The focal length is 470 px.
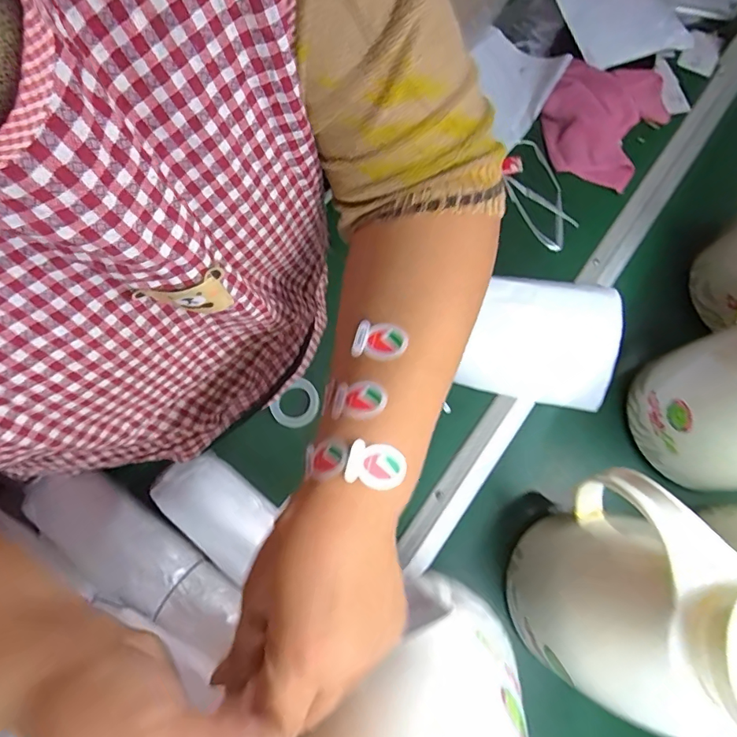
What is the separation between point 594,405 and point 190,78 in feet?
1.702

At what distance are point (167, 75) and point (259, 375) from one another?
25.2 cm

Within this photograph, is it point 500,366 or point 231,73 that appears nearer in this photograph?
point 231,73

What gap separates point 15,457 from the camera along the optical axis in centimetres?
26.3

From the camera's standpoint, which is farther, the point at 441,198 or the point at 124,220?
the point at 441,198

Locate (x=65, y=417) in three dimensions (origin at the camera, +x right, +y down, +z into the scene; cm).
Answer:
(-16.6, 2.7, 25.9)

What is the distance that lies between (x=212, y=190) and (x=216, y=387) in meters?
0.171

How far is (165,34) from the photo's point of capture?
178 millimetres

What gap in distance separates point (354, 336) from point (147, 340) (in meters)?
0.117

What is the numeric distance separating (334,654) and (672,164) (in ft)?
2.444

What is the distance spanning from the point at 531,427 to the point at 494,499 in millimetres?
114

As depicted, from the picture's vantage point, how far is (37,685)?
0.645 feet

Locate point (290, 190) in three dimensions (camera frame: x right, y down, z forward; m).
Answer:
(-0.046, -0.104, 0.277)

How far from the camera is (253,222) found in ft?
0.875

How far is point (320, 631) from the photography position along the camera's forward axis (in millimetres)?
201

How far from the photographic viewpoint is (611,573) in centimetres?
37.7

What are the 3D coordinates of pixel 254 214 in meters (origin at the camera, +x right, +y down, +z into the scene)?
(-0.064, -0.086, 0.264)

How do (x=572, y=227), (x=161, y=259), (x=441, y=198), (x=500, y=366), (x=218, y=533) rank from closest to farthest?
1. (x=161, y=259)
2. (x=441, y=198)
3. (x=218, y=533)
4. (x=500, y=366)
5. (x=572, y=227)

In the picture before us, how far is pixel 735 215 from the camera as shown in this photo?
57.5 centimetres

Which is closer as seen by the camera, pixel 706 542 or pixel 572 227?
pixel 706 542

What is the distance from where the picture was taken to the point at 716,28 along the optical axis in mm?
708

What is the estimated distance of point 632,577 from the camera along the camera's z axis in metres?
0.357

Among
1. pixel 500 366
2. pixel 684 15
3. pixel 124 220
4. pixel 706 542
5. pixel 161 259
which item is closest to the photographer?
pixel 124 220
